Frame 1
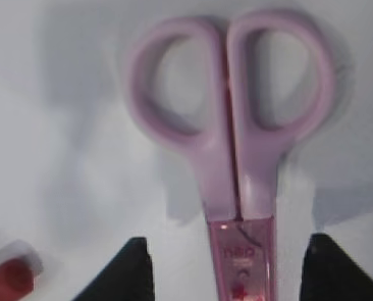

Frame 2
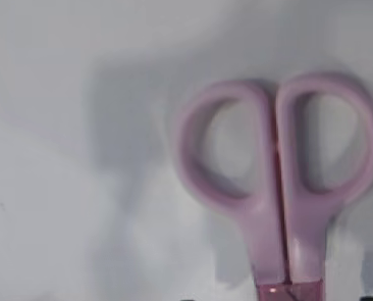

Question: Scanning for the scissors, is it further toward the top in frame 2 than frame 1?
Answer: No

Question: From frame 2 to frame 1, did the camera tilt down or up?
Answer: Down

